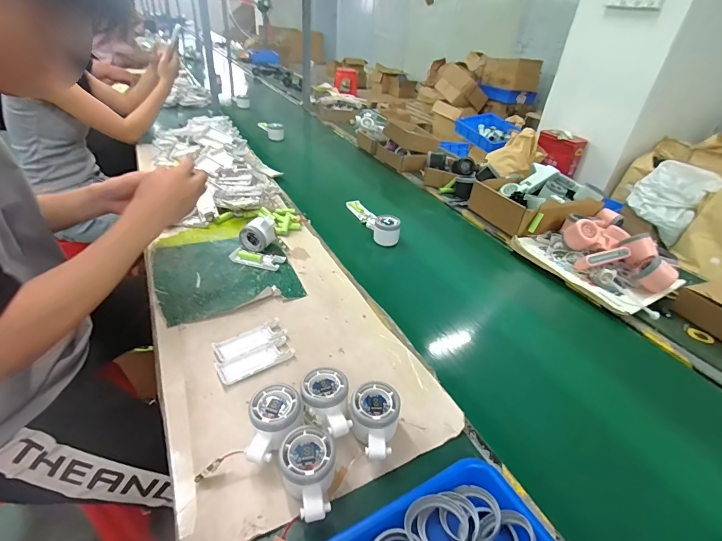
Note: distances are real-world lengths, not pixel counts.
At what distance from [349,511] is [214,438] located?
17.7cm

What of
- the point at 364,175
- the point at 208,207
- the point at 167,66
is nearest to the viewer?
the point at 208,207

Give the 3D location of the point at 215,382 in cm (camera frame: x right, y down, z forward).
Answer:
(-19.3, 14.7, 50.0)

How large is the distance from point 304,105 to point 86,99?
0.927 meters

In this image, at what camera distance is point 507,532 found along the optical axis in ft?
1.234

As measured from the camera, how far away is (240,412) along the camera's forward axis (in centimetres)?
47.4

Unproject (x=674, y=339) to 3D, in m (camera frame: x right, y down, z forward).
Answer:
(0.526, 0.117, 0.633)

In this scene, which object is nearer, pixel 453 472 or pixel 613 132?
pixel 453 472

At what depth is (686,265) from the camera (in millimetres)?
1702

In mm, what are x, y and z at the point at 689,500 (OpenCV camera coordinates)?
(499, 349, 573)

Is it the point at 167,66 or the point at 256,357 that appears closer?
the point at 256,357

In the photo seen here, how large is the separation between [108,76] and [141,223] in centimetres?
183.8

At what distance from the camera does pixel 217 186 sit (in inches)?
34.64

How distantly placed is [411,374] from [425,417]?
66mm

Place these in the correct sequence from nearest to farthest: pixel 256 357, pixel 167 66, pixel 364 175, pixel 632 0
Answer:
pixel 256 357
pixel 167 66
pixel 364 175
pixel 632 0

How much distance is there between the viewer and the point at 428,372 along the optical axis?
53.8 centimetres

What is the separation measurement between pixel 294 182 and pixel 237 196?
3.568ft

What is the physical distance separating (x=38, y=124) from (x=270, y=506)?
48.86 inches

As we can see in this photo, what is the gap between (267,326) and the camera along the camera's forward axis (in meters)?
0.583

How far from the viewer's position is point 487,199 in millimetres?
953

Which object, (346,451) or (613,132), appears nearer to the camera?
(346,451)

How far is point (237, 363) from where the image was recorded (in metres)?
0.526

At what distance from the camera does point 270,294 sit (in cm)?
64.5
